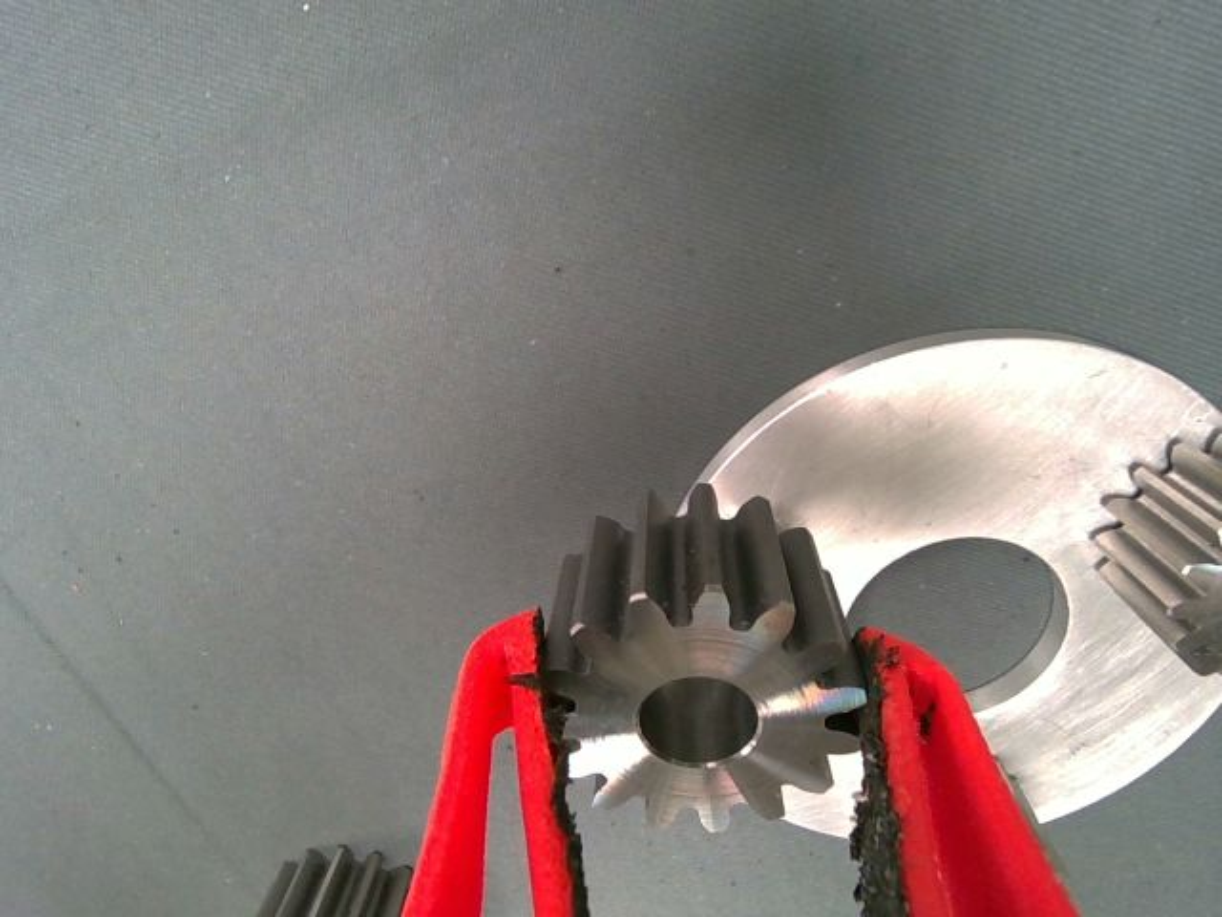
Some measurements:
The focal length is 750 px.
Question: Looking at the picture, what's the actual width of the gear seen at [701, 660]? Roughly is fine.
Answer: 3 cm

